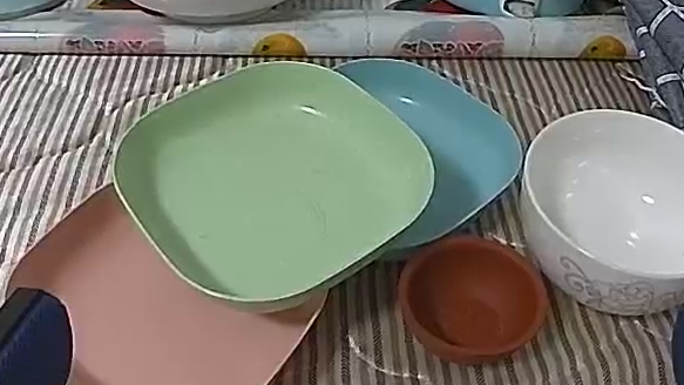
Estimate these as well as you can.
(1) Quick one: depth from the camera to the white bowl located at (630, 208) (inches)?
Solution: Looks like 15.5 in.
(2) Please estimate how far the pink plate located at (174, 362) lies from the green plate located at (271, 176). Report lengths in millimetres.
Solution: approx 110 mm
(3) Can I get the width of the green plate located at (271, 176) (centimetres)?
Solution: Around 13.7 cm across.
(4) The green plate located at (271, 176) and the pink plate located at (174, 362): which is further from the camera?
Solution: Farther: the green plate
